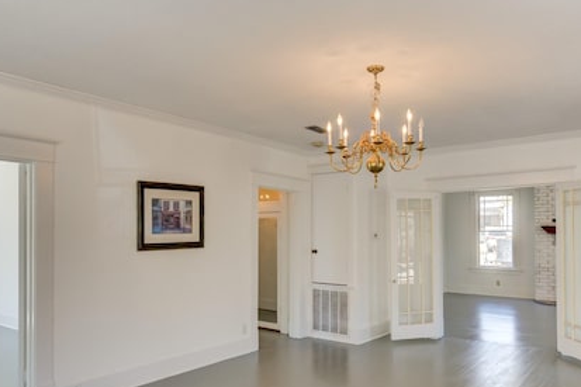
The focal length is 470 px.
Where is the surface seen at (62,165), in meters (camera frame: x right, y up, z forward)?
(-1.92, 0.23, 3.97)

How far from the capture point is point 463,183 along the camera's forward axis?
21.0 feet

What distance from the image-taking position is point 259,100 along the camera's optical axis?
4.19 metres

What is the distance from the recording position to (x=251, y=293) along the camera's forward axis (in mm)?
5694

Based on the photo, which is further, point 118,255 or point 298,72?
point 118,255

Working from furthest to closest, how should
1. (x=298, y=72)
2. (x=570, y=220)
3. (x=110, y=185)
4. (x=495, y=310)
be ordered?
(x=495, y=310) > (x=570, y=220) > (x=110, y=185) > (x=298, y=72)

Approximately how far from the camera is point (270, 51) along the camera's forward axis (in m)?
3.08

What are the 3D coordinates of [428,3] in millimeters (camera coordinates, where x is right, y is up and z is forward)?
(707, 967, 2445)

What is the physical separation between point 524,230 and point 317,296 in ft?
20.5

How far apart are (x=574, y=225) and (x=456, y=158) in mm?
1682

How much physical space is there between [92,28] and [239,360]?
381cm

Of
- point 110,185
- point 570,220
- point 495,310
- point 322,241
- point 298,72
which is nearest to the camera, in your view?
point 298,72

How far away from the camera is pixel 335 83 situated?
3686mm

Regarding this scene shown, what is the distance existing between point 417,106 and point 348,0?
2136mm

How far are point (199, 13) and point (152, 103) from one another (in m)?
1.90

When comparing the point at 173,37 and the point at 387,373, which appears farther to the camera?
the point at 387,373

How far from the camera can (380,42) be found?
2.93 metres

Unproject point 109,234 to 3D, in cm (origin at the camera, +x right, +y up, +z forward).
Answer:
(-165, -38, 425)

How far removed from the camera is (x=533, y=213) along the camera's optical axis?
10270mm

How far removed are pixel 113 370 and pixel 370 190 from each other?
412 centimetres

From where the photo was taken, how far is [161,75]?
3585 millimetres

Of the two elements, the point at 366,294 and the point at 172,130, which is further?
the point at 366,294

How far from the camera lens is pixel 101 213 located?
4223 millimetres
